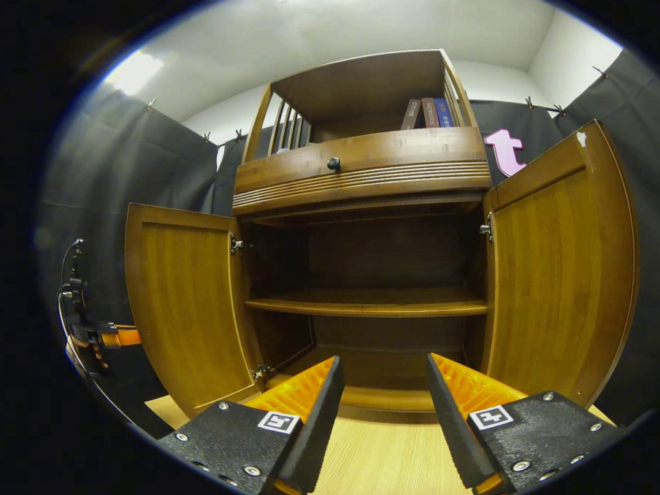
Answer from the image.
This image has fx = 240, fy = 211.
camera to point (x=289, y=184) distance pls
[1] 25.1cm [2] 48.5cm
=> 2
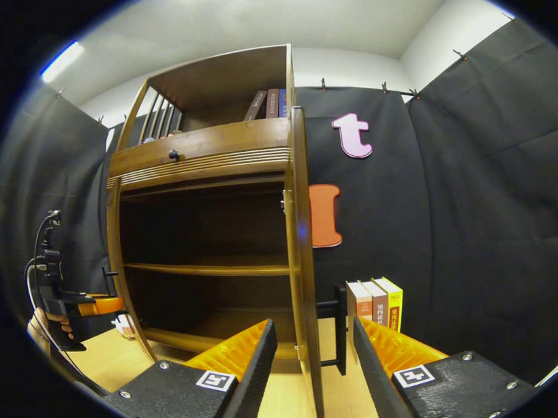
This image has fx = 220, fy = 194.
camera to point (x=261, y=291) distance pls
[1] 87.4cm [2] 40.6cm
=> 1
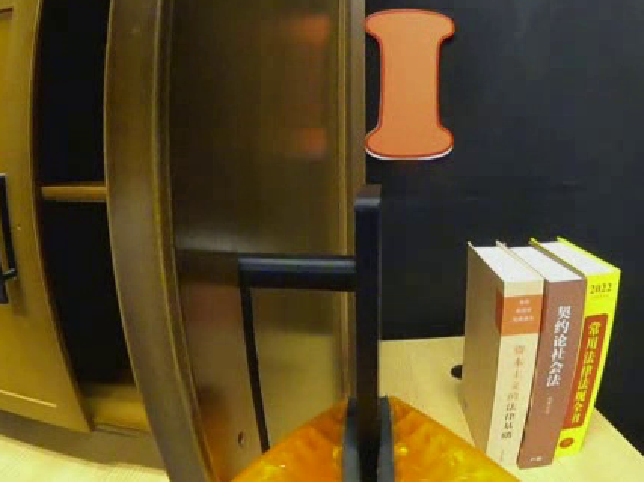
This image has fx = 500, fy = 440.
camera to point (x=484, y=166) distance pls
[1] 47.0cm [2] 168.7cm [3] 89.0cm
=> 3
